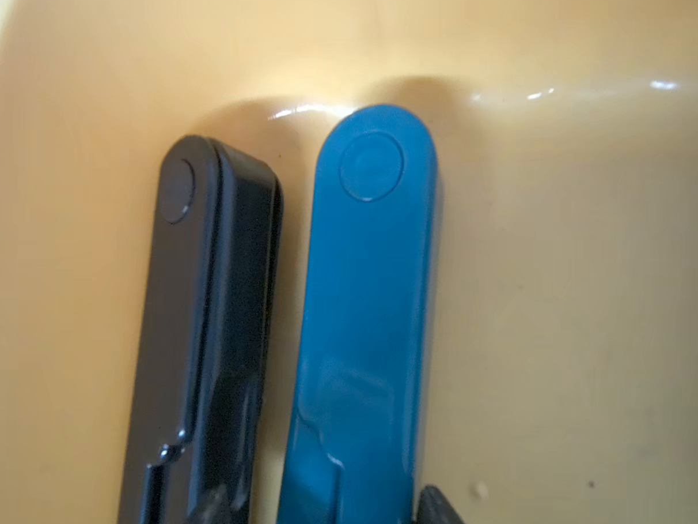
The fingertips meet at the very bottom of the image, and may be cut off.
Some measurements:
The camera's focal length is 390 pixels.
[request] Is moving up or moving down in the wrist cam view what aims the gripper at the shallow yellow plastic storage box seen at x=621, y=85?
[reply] The gripper should go up.
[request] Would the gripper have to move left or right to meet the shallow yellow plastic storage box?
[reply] That's right.
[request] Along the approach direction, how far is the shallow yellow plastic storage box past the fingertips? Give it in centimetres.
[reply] About 4.2 centimetres, forward only.
